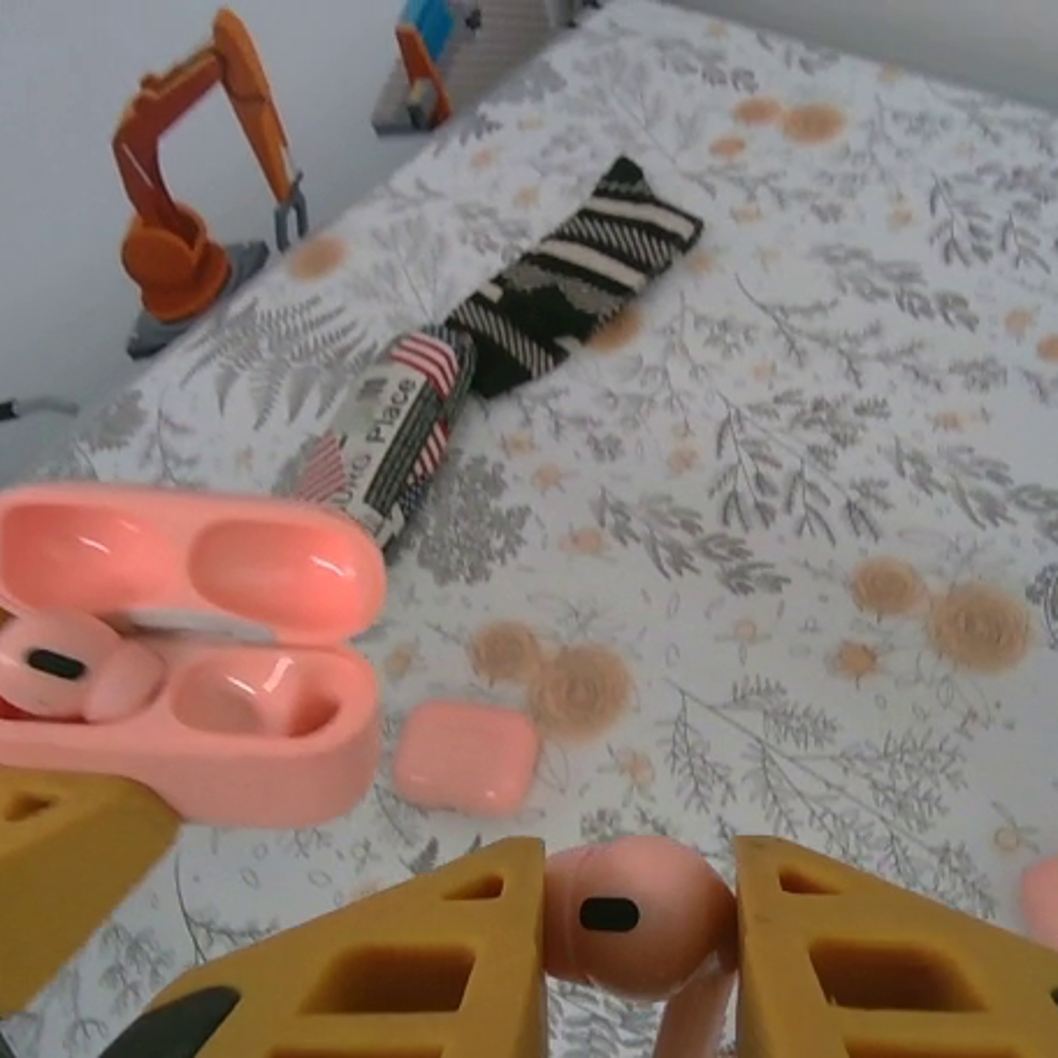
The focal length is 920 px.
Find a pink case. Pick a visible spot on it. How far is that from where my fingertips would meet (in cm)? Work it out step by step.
Where the fingertips would meet: pixel (641, 888), depth: about 9.4 cm
Pink case: pixel (258, 732), depth: about 13.8 cm
Ahead = object depth - fingertip depth = 13.8 - 9.4 = 4.4 cm
Right of the fingertips: about -5.8 cm
Down from the fingertips: about -0.7 cm
Total distance = sqrt(ahead^2 + right^2 + down^2) = sqrt(4.4^2 + (-5.8)^2 + (-0.7)^2) = 7.3 cm
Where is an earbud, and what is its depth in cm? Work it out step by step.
Pixel: (59, 662)
Edges: (72, 716), (79, 612)
Span in pixels = sqrt((79 - 72)^2 + (716 - 612)^2) = 104 px
True span: about 1.5 cm
Distance from the camera = focal length * true span / span in pixels = 920 * 1.5 / 104 = 13.3 cm
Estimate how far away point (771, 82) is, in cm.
61.0
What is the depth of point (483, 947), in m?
0.070
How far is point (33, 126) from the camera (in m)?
0.524
